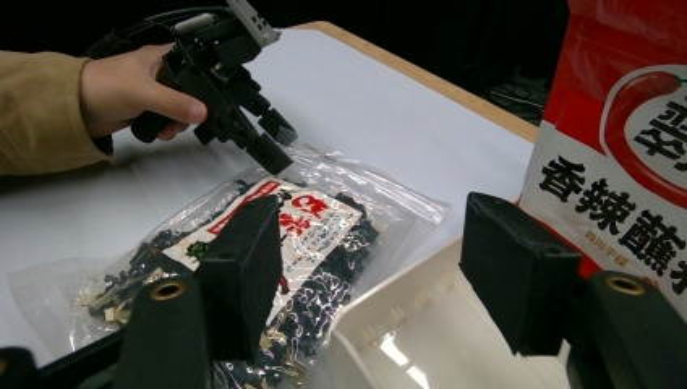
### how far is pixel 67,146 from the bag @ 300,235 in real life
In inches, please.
The distance of the bag @ 300,235 from pixel 67,146 is about 8.3 inches.

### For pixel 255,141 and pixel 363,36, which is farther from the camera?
Between pixel 255,141 and pixel 363,36, the greater distance from the camera belongs to pixel 363,36.

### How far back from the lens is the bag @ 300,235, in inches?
The bag @ 300,235 is at a depth of 10.7 inches.

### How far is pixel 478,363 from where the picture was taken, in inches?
The z-distance from the camera to pixel 478,363 is 9.1 inches.

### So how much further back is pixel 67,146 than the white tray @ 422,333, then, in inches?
From the camera, pixel 67,146 is more distant than the white tray @ 422,333 by 1.9 inches.

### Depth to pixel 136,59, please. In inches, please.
Along the camera's viewing axis, pixel 136,59 is 11.5 inches out.

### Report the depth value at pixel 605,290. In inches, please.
Pixel 605,290 sits 2.5 inches from the camera.

